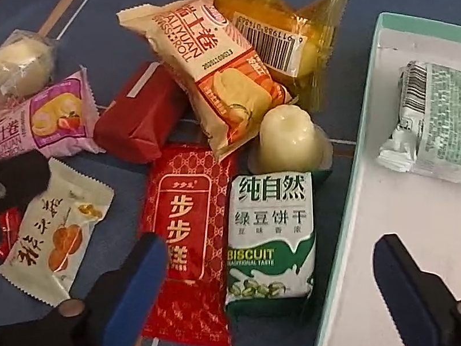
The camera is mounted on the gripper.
Query: For the green-and-white biscuit packet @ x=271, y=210, the stationary target, which direction must the red patterned sachet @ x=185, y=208 be moved horizontally in the image?
Result: Right
Query: Is the green-and-white biscuit packet thinner than 20 millimeters in width? Write 1 for yes and 0 for no.
Result: 0
